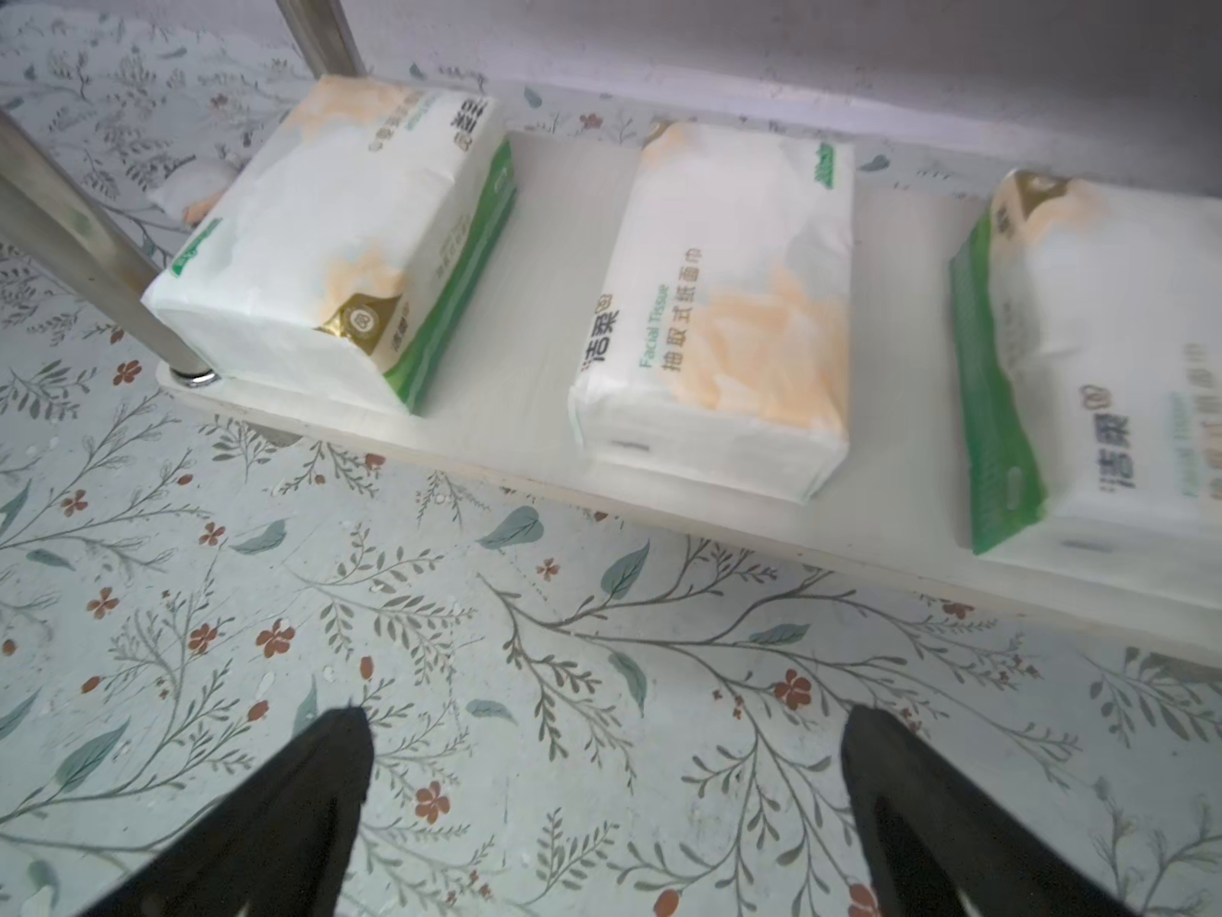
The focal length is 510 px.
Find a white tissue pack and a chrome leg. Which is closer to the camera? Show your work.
White tissue pack: pixel (711, 383), depth ≈ 15.9 cm
Chrome leg: pixel (105, 262), depth ≈ 18.5 cm
Comparison: 15.9 < 18.5
Closer: white tissue pack
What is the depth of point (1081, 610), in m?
0.18
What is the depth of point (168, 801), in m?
0.22
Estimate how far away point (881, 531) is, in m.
0.20
